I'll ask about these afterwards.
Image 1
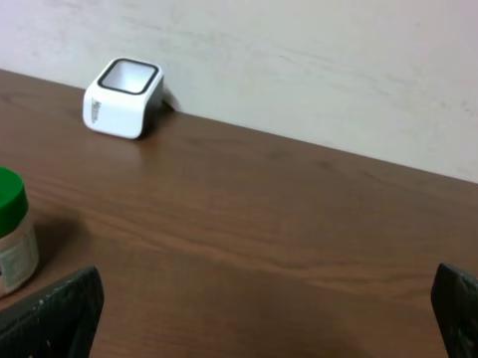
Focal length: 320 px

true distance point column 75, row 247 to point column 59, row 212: 2.1 inches
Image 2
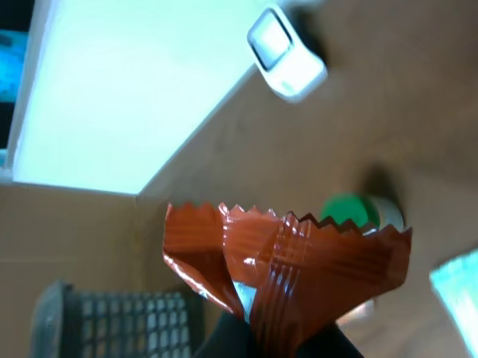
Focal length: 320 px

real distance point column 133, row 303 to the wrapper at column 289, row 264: 24.5 inches
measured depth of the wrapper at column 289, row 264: 3.0 inches
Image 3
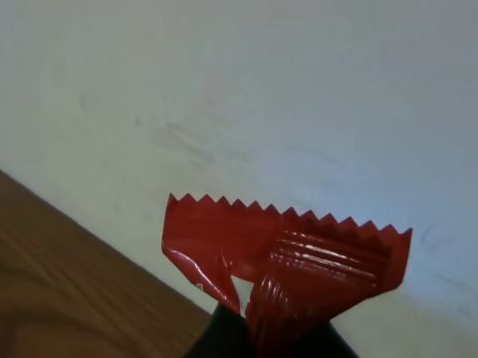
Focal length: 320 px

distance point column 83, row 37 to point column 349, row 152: 9.2 inches
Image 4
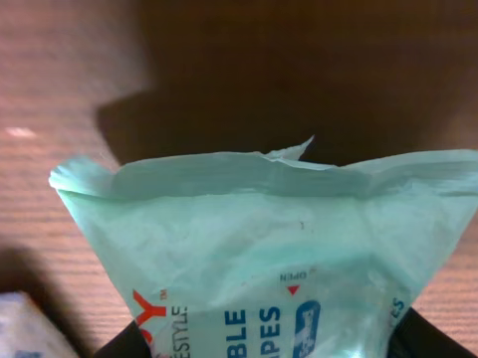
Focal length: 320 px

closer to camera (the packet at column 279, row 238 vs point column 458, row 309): the packet at column 279, row 238
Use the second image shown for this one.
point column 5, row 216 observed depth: 34.7 inches
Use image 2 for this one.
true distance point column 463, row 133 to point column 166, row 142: 28.4 inches
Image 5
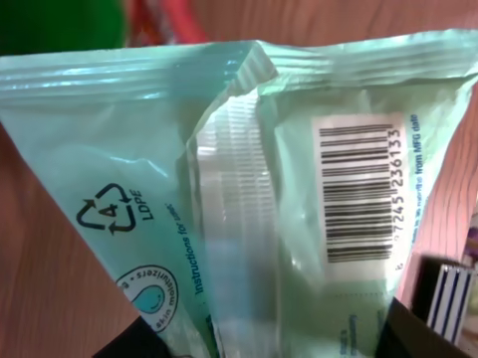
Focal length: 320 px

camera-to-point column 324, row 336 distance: 2.7 inches
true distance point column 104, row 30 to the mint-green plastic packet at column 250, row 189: 8.2 inches
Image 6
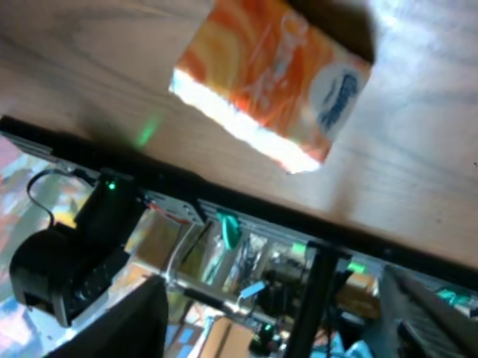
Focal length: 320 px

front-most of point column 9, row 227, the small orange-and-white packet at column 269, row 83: the small orange-and-white packet at column 269, row 83
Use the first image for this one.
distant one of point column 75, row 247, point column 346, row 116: point column 346, row 116
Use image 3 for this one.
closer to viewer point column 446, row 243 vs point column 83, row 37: point column 446, row 243
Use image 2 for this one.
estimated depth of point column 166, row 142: 35.5 inches
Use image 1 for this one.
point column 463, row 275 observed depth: 3.1 inches
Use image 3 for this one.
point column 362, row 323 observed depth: 9.3 inches
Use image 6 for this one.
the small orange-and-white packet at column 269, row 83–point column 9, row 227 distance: 42.0 inches
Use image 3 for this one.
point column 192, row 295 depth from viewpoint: 12.4 inches
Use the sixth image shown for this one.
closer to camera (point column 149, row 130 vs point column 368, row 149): point column 368, row 149
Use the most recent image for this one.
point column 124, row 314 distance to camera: 2.8 inches
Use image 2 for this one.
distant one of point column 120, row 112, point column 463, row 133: point column 120, row 112
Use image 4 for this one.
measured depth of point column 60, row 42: 2.7 inches
